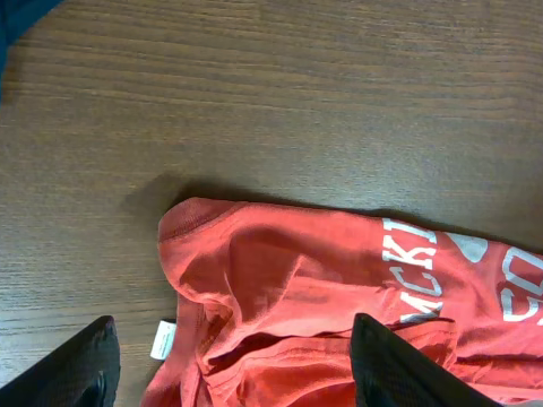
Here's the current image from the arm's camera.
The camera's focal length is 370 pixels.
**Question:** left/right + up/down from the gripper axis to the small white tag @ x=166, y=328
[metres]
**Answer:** 0.053 meters to the left; 0.132 meters down

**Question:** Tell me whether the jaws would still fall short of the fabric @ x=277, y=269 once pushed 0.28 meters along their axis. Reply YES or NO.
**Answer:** NO

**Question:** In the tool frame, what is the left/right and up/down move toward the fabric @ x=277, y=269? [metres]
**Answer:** 0.026 meters to the right; 0.073 meters down

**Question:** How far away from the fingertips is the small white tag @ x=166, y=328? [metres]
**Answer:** 0.195 meters

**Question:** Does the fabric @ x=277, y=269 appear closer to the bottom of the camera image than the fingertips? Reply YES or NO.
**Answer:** NO

